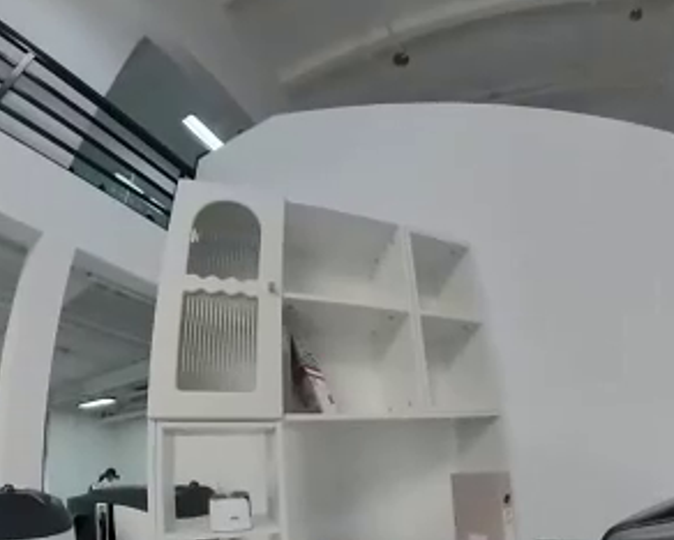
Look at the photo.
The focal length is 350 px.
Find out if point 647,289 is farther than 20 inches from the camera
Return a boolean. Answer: true
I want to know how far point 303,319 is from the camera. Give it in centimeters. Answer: Around 103.3 centimeters.
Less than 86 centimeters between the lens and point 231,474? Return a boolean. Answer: false
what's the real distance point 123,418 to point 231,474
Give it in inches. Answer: About 189.2 inches, straight-line.
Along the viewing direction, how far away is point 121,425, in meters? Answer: Its depth is about 4.941 meters.
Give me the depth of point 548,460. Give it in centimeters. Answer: Roughly 80.0 centimeters from the viewpoint.
